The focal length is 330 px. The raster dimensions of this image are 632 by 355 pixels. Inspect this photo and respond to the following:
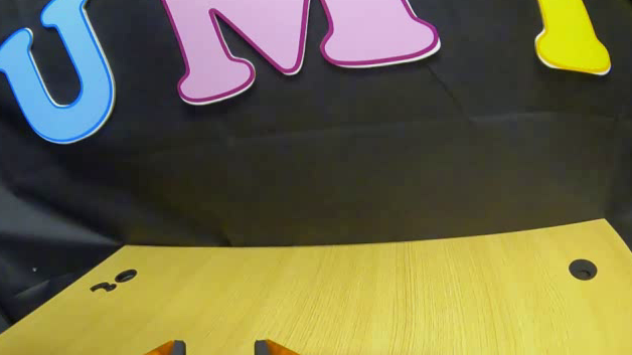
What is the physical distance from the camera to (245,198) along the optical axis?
1.746 ft

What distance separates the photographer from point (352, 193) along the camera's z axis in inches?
19.38

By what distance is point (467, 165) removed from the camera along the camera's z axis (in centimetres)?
43.4

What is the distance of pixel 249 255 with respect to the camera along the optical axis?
22.96 inches

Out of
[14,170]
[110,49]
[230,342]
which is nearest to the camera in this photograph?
[230,342]

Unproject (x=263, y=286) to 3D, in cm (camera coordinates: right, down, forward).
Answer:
(-7.7, 19.5, 48.5)

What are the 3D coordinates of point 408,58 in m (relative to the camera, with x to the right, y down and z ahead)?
(0.127, -0.167, 0.378)

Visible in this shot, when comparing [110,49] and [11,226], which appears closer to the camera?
[110,49]

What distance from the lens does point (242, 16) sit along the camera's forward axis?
14.79 inches

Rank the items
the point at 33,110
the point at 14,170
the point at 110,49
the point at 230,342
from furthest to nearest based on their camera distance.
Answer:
the point at 14,170
the point at 33,110
the point at 110,49
the point at 230,342

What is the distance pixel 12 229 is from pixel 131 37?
72.1cm

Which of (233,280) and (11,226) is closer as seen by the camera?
(233,280)

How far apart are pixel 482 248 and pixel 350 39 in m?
0.38

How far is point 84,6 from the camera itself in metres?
0.37

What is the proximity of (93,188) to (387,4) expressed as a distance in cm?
66.0

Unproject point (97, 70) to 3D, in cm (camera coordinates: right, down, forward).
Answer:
(-34.6, -21.8, 42.8)

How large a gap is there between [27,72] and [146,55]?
0.994 feet

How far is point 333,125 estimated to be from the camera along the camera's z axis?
44.1 cm

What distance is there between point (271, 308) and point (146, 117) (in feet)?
1.29

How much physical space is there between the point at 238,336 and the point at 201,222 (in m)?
0.28

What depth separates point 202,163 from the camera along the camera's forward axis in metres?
0.51

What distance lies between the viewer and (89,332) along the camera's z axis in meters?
0.39

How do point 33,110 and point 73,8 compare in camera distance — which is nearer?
point 73,8
